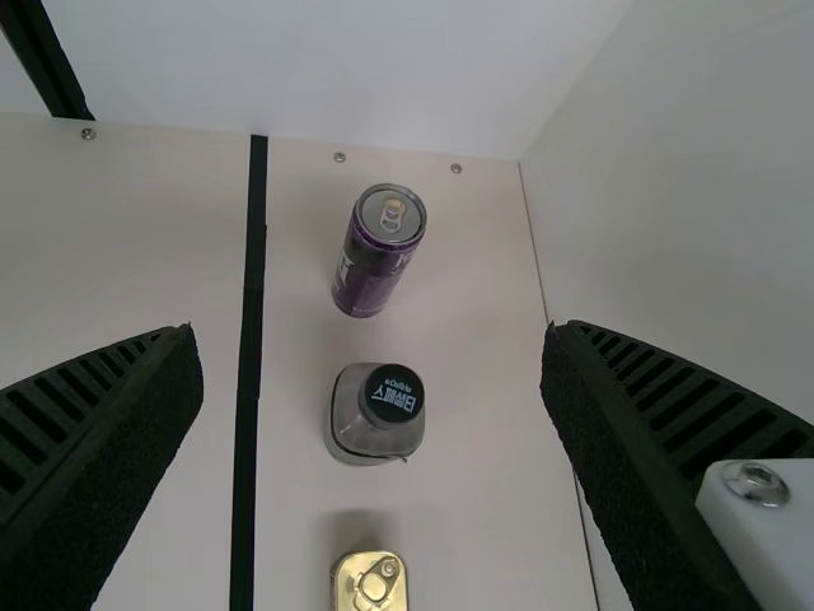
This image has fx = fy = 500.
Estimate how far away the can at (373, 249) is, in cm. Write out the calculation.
Real size ≈ 5.2 cm
Endpoints: (346, 236), (405, 265)
Size in the image = √((405 - 346)² + (265 - 236)²) = 66 px
Depth = focal length × real size / size in the image = 500 × 5.2 / 66 = 39.4 cm
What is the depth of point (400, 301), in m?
0.518
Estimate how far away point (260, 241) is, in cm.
50.5
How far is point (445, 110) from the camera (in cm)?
53.9
